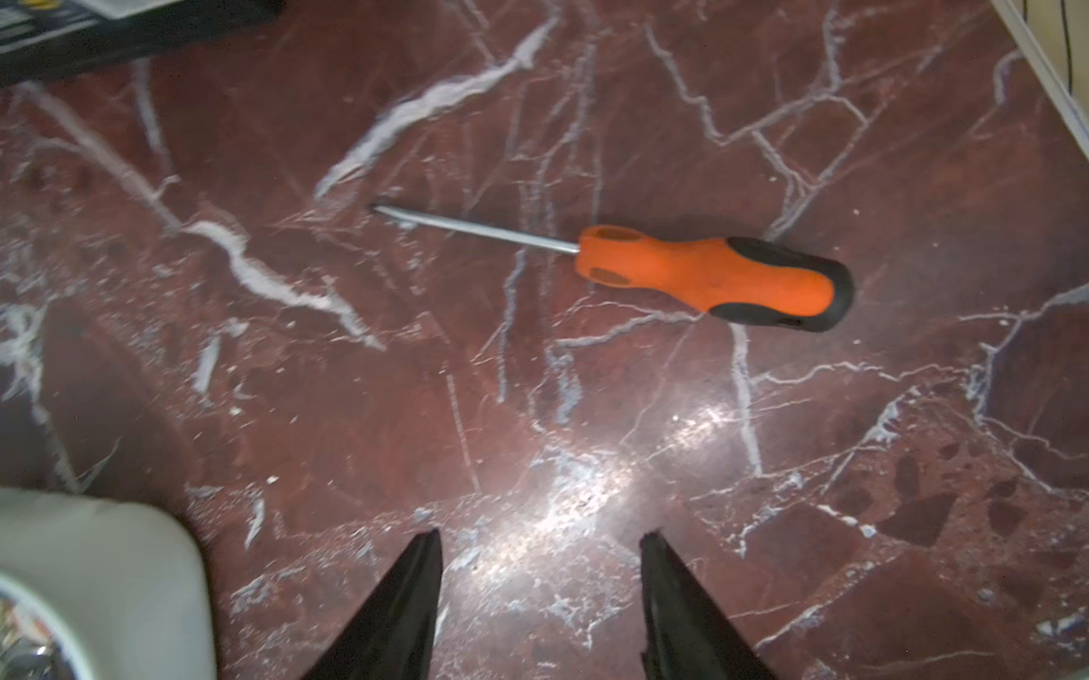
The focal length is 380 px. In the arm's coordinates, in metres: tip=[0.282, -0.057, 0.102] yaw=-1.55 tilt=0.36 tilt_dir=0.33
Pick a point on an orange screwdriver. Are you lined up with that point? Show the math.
Orange screwdriver: at (743, 279)
Where the gripper would land: (559, 421)
Offset right in the image ~ 0.067 m
Offset up in the image ~ 0.064 m
Image right, in the arm's axes = (cos(yaw), sin(yaw)) = (cos(-1.55), sin(-1.55)) = (0.021, -1.000)
Image up, in the arm's axes = (-sin(yaw), cos(yaw)) = (1.000, 0.021)
Move = offset right * image right + offset up * image up = 0.067 * (0.021, -1.000) + 0.064 * (1.000, 0.021) = (0.065, -0.066) m
Target = tip + move = (0.282, -0.057) + (0.065, -0.066) = (0.347, -0.123) m
Distance to move = sqrt(0.065**2 + (-0.066)**2) = 0.093 m
Lined up (within 0.02 m)? 0.093 >= 0.02, so no
